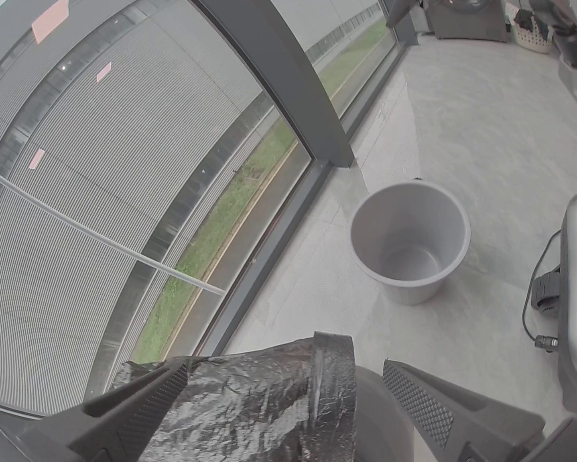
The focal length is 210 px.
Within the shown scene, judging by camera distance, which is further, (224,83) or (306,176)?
(306,176)

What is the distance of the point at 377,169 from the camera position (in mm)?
764

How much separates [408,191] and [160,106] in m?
0.644

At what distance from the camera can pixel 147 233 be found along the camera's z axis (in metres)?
0.519

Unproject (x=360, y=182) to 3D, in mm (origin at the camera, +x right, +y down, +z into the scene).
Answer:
(274, -190, 777)

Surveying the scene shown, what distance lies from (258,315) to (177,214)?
0.436 metres

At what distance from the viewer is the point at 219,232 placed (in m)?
0.684

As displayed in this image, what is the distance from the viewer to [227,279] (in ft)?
2.436

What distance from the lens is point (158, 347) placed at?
22.95 inches

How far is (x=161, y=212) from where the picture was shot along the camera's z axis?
537mm

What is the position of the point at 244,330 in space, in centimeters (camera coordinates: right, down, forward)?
(-16.2, 36.1, 69.3)

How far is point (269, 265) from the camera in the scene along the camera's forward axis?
76.2cm

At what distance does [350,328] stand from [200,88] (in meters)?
0.808

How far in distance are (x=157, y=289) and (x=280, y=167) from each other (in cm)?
61.3

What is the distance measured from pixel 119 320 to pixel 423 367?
2.802 feet

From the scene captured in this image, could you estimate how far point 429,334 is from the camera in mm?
411

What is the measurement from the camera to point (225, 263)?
2.375 ft

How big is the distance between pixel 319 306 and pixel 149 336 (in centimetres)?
57.9

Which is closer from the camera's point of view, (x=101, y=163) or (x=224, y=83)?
(x=101, y=163)

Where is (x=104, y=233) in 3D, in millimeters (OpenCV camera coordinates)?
(-478, -9, 434)

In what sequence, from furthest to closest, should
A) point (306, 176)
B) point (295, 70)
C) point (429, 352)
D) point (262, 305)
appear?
point (306, 176), point (262, 305), point (295, 70), point (429, 352)

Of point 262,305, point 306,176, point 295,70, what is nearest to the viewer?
point 295,70
